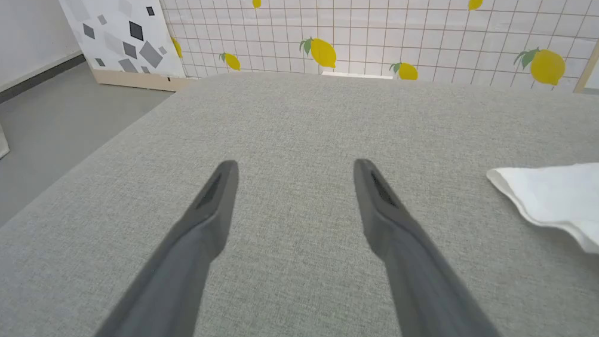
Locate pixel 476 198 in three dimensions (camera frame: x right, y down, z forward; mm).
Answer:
(131, 22, 222)

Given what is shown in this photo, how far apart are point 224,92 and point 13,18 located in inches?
65.05

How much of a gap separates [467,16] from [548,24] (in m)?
0.183

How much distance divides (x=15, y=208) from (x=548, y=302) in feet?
3.655

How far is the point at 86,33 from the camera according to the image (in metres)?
1.157

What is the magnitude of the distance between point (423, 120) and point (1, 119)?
172.1 cm

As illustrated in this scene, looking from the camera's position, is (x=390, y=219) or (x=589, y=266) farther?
(x=589, y=266)

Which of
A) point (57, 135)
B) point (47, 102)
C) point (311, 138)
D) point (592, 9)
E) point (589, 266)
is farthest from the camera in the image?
point (47, 102)

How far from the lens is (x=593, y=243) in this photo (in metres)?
0.167

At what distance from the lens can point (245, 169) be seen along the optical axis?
26.8 cm

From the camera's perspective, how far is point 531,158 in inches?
9.80

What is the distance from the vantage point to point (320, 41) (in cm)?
88.2

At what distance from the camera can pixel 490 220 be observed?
20.7 cm

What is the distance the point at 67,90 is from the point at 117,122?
57.7cm

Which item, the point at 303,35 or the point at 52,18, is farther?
the point at 52,18

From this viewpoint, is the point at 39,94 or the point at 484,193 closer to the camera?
the point at 484,193

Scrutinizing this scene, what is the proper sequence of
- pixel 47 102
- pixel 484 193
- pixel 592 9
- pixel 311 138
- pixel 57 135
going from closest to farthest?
pixel 484 193, pixel 311 138, pixel 592 9, pixel 57 135, pixel 47 102

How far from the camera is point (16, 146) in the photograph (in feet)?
3.286

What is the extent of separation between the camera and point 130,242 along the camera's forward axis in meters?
0.219

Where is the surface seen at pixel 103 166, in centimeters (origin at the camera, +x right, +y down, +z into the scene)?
(-21.4, -0.2, 30.3)

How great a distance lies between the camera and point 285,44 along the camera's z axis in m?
0.921

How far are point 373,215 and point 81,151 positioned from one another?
3.785 ft

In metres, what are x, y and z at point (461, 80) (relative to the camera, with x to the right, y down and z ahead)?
(0.463, -0.254, 0.834)
